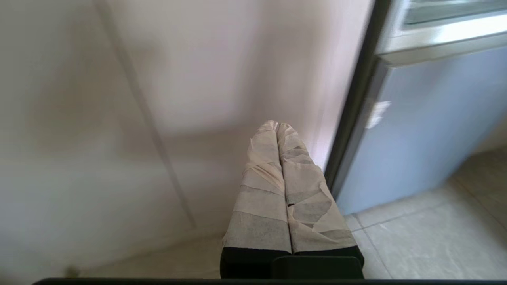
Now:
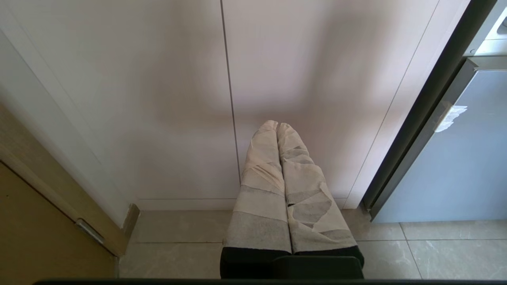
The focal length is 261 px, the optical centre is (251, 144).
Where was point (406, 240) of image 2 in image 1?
[363, 228]
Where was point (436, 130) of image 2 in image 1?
[367, 127]
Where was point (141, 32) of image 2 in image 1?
[15, 79]
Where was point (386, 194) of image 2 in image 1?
[336, 191]
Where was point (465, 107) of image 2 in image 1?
[388, 102]
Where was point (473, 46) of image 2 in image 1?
[381, 44]
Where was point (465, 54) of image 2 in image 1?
[375, 52]
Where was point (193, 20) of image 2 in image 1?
[83, 57]
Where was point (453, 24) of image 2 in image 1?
[362, 26]
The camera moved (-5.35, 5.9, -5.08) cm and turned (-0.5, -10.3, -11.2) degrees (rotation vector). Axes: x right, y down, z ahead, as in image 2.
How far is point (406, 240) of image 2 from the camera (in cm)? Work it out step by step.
In image 1: (363, 228)
Lens distortion: small
With the camera's turn undone = (363, 228) rotated by (0.5, 10.3, 11.2) degrees = (402, 260)
Parallax in y = 260 − 240 = 20 px
Pixels from centre = 260 − 144 = 116 px
Depth = (focal length × move down − pixels from centre × move ahead) ÷ parallax = (261 × 5.9 − 116 × (-5.08)) ÷ 20 = (1539.9 − (-589.28)) ÷ 20 = 2129.18 ÷ 20 = 106.5 cm
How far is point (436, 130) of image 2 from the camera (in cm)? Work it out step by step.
In image 1: (367, 127)
Lens distortion: small
With the camera's turn undone = (367, 127) rotated by (0.5, 10.3, 11.2) degrees = (430, 153)
Parallax in y = 153 − 130 = 23 px
Pixels from centre = 153 − 144 = 9 px
Depth = (focal length × move down − pixels from centre × move ahead) ÷ parallax = (261 × 5.9 − 9 × (-5.08)) ÷ 23 = (1539.9 − (-45.72)) ÷ 23 = 1585.62 ÷ 23 = 68.9 cm
